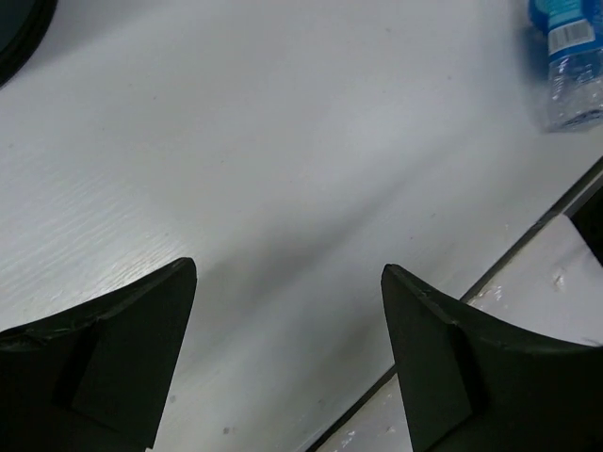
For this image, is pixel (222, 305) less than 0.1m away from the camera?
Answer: No
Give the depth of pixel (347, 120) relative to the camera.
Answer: ~0.270m
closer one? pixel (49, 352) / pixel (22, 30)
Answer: Pixel (49, 352)
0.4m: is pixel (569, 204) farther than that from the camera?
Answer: No
